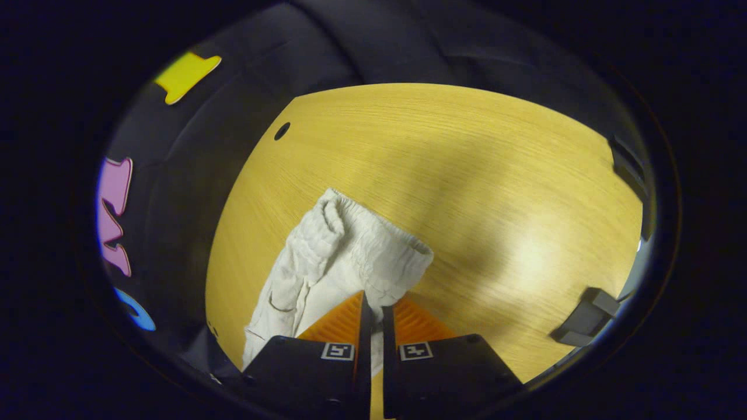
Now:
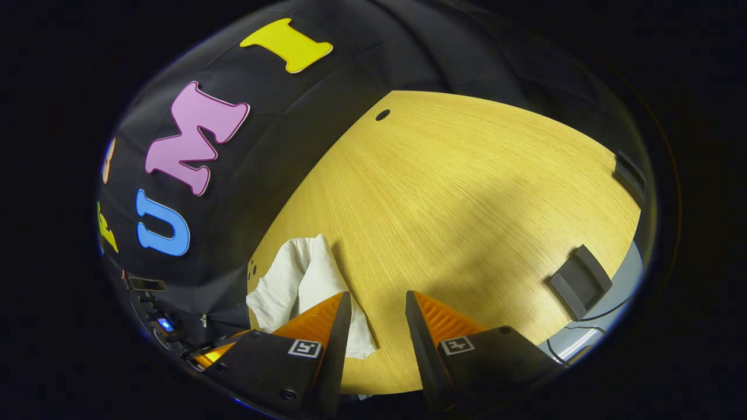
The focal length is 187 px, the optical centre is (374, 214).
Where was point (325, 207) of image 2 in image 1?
[242, 273]
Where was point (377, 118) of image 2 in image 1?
[276, 136]
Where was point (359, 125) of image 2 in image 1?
[258, 151]
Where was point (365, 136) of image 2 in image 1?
[264, 166]
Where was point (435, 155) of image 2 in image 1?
[356, 185]
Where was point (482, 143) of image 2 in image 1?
[432, 152]
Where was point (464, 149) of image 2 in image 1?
[403, 166]
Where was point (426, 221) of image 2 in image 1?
hidden
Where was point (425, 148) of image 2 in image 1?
[338, 174]
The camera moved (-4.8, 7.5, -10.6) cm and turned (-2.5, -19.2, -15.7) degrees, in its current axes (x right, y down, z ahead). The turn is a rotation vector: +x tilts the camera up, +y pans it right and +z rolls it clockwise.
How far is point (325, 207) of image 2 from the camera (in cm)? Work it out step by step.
In image 1: (242, 273)
Lens distortion: too large to triangulate
Depth by eye ≈ 46.0 cm
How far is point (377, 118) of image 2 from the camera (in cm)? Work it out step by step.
In image 1: (276, 136)
Lens distortion: too large to triangulate
Depth by eye ≈ 51.8 cm
